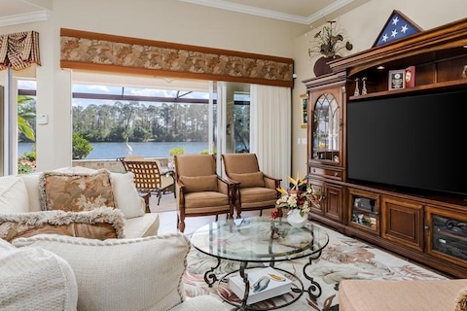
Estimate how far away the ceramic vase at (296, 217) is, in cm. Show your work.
Opposite edges: (286, 217), (308, 217)
Real span ≈ 18.9 cm
Apparent span = 308 − 286 = 22 px
Focal length ≈ 320 px
Depth = focal length × real span / apparent span = 320 × 18.9 / 22 = 274.9 cm
